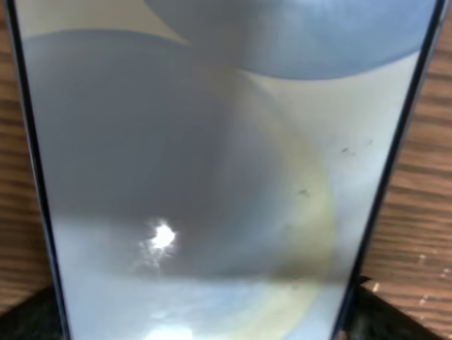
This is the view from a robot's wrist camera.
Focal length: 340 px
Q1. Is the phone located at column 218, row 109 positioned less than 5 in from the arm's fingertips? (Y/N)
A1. Y

